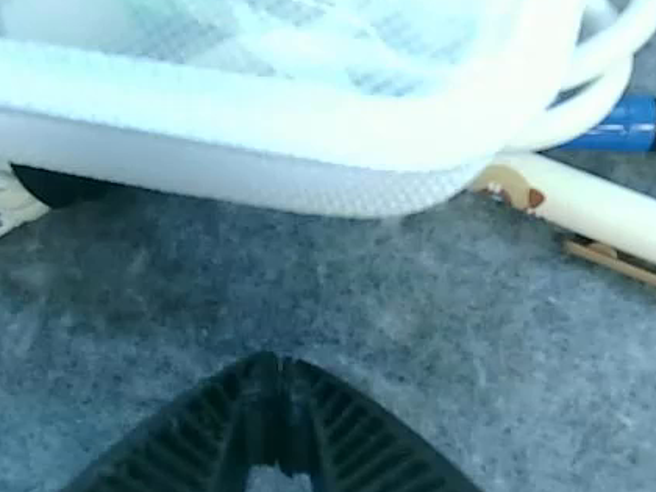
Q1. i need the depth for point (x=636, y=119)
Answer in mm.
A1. 126 millimetres

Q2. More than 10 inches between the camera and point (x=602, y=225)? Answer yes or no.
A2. No

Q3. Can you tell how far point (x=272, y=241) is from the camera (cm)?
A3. 13.8 centimetres

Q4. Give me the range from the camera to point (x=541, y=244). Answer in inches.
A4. 5.3 inches

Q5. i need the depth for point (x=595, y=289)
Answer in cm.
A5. 13.2 centimetres

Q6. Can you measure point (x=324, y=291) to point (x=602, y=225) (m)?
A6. 0.052 metres

